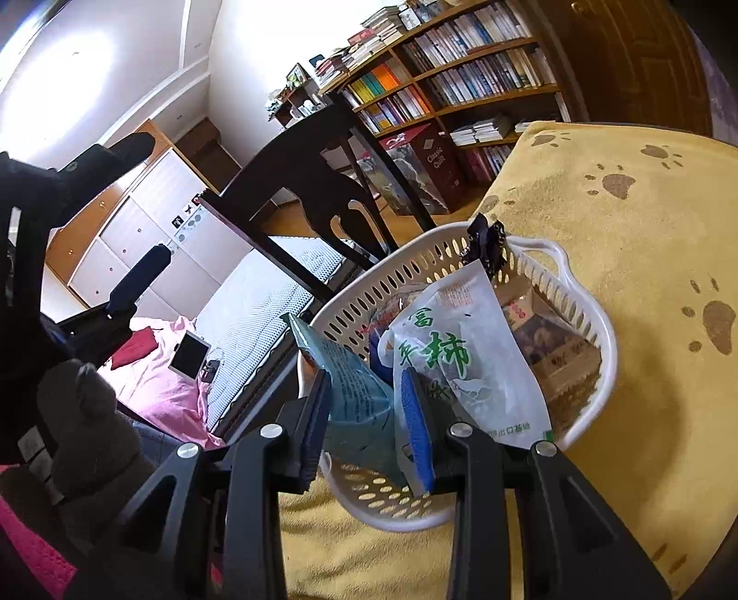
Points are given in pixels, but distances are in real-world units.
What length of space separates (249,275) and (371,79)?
1657 millimetres

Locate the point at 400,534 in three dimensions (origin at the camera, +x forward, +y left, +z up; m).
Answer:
(0.142, -0.023, -0.154)

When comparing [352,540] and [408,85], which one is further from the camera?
[408,85]

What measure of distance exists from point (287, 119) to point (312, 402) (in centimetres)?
328.4

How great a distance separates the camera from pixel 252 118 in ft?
10.154

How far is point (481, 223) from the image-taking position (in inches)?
6.62

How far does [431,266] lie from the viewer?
8.13 inches

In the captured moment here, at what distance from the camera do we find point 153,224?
8.847 ft

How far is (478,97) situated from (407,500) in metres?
1.734

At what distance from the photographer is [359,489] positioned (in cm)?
12.3

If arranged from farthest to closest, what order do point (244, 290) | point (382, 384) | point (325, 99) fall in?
point (244, 290), point (325, 99), point (382, 384)

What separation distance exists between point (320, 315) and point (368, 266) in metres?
0.486

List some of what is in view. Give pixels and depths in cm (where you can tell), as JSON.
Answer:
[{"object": "dark twisted-wrapper candy", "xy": [487, 245], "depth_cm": 16.4}, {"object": "teal snack packet", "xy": [355, 393], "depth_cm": 12.8}, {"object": "white perforated basket", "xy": [595, 323], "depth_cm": 10.5}, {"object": "yellow paw-print cloth", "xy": [646, 222]}]

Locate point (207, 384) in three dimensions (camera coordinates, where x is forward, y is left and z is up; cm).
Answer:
(124.6, 81.4, -41.0)

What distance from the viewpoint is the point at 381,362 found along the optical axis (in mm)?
155

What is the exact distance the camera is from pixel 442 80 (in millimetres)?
1210

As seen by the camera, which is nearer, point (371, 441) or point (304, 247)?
point (371, 441)

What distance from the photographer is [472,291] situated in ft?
0.477
